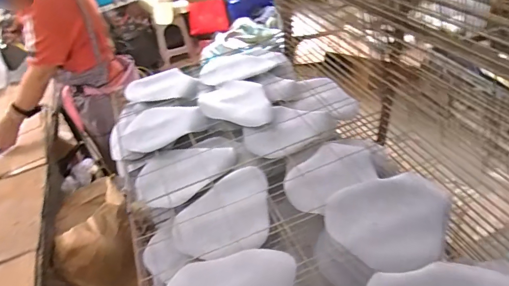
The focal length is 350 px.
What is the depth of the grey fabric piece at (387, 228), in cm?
65.7
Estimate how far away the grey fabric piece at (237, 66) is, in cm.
126.1
